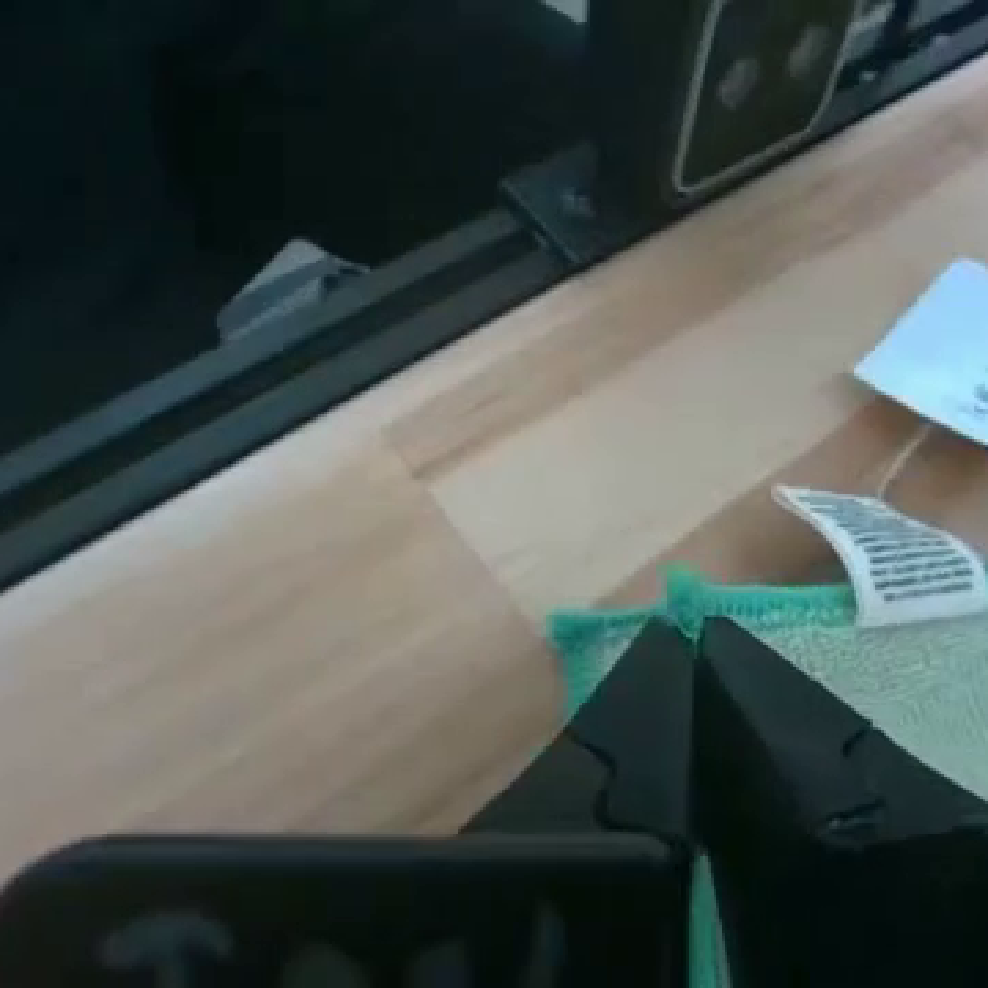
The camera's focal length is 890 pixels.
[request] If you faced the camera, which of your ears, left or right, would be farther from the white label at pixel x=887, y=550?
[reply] right
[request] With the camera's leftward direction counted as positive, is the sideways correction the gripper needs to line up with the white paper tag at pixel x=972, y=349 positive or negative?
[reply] negative
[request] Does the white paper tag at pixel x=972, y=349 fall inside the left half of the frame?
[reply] no
